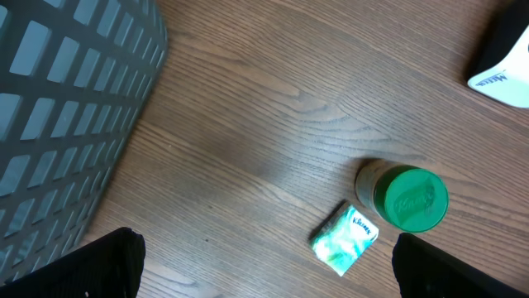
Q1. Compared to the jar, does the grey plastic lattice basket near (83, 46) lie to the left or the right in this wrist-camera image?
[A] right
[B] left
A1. B

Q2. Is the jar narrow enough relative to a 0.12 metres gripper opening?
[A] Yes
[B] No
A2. A

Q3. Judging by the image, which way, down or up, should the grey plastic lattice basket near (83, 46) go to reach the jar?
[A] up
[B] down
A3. B

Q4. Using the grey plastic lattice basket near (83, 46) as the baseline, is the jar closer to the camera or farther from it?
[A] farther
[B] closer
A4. A

